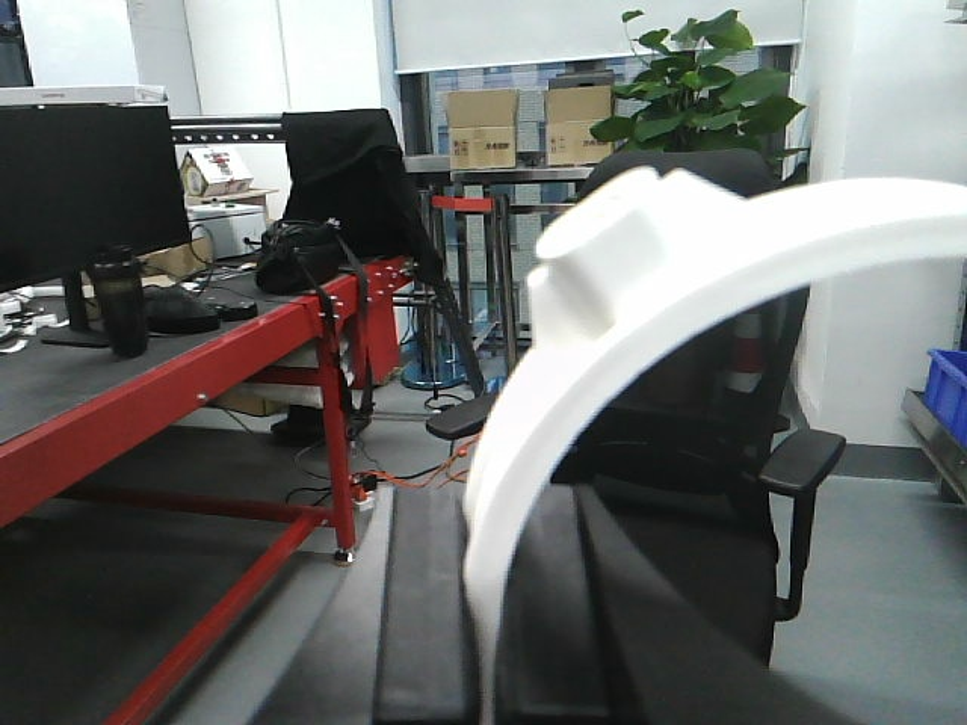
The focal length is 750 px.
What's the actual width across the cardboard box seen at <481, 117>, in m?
Around 0.257 m

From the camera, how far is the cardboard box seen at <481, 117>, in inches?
Around 112.3 in

